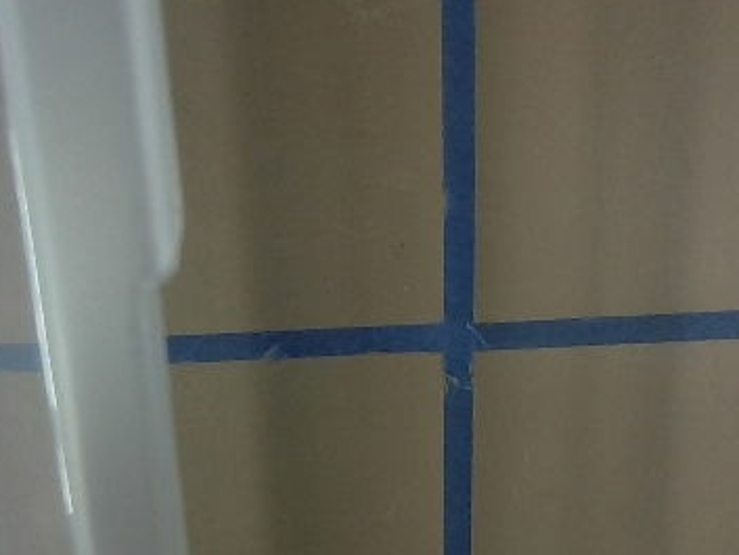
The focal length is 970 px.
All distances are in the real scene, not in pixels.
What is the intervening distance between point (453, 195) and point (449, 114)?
2.5cm

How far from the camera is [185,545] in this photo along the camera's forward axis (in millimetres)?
339

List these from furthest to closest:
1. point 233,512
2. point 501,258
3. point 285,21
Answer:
point 233,512, point 501,258, point 285,21

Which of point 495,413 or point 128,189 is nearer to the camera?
point 128,189

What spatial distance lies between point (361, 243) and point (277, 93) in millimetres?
54

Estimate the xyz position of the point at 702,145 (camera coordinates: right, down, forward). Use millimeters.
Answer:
(103, -41, 309)

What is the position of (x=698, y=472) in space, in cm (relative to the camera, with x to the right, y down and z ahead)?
(11.4, 6.8, 34.3)

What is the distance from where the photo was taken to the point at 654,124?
0.306 m

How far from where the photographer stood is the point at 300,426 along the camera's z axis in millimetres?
328

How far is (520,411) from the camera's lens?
1.089 feet

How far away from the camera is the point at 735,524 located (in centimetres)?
35.1

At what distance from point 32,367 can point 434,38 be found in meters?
0.166

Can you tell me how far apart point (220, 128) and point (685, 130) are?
143 mm

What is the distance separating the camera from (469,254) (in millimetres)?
314

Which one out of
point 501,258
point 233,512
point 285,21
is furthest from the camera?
point 233,512

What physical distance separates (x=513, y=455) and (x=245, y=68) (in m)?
0.158

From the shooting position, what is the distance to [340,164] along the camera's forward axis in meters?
0.303

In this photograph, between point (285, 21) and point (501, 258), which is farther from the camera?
point (501, 258)

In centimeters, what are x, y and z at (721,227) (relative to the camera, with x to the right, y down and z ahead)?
(11.2, -1.6, 31.7)

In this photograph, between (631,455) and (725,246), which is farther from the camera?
(631,455)

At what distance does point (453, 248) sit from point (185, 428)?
108 mm

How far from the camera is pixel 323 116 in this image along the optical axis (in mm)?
298

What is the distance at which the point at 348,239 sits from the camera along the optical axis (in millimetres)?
310
